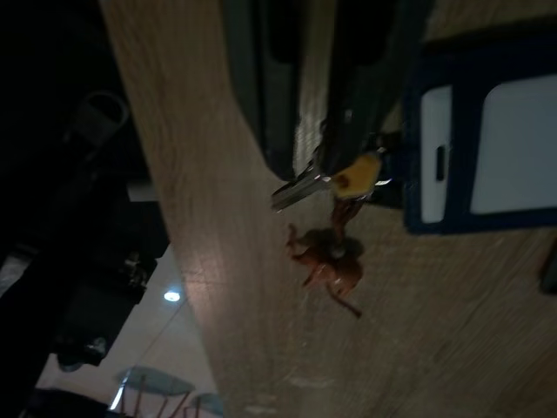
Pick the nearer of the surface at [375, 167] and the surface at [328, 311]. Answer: surface at [375, 167]
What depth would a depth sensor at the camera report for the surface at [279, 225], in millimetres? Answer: 162
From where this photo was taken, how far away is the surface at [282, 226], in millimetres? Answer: 162
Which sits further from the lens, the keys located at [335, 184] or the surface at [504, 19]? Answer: keys located at [335, 184]
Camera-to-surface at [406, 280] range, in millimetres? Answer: 181
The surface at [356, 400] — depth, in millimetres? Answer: 313
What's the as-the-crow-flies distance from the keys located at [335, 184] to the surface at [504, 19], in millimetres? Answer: 69
